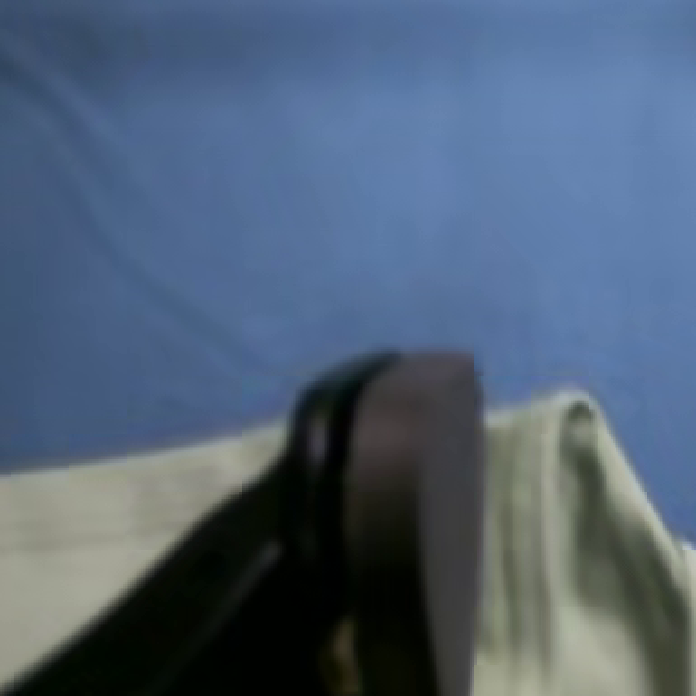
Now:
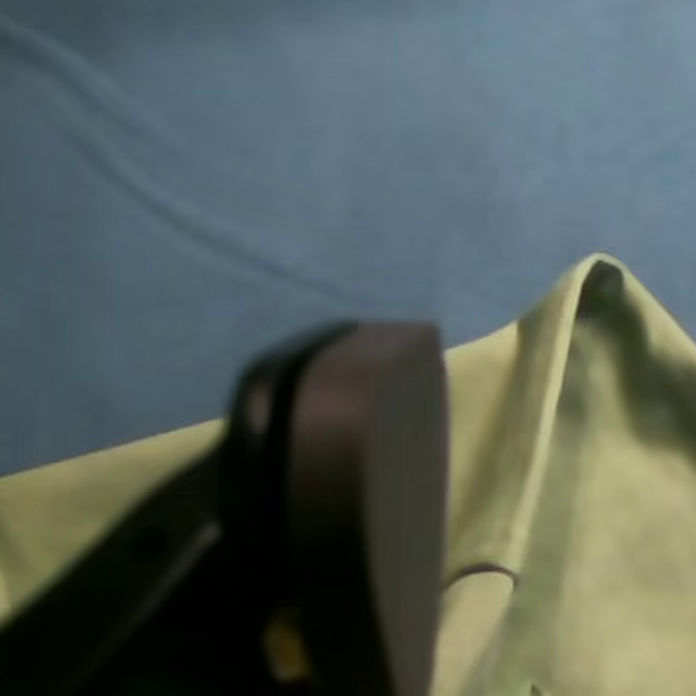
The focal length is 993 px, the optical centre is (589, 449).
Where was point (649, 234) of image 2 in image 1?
[639, 369]
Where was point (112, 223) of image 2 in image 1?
[82, 281]
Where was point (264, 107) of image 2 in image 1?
[256, 175]
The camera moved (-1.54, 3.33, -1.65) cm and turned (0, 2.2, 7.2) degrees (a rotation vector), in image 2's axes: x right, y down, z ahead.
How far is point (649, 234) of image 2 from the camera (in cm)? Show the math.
Match in image 1: (639, 369)
Lens distortion: small
With the camera's turn undone = (639, 369) rotated by (0, -2.2, -7.2) degrees = (591, 366)
Parallax in y = 366 - 234 = 132 px
Pixels from centre = 366 - 449 = -83 px
Depth = (focal length * move down - pixels from centre * move ahead) / parallax = (993 * 3.33 - (-83) * (-1.65)) / 132 = (3306.69 - 136.95) / 132 = 3169.74 / 132 = 24.0 cm
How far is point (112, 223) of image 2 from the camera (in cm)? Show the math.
Match in image 1: (82, 281)
Lens distortion: small
With the camera's turn undone = (82, 281) rotated by (0, -2.2, -7.2) degrees = (15, 346)
Parallax in y = 346 - 223 = 123 px
Pixels from centre = 346 - 449 = -103 px
Depth = (focal length * move down - pixels from centre * move ahead) / parallax = (993 * 3.33 - (-103) * (-1.65)) / 123 = (3306.69 - 169.95) / 123 = 3136.74 / 123 = 25.5 cm
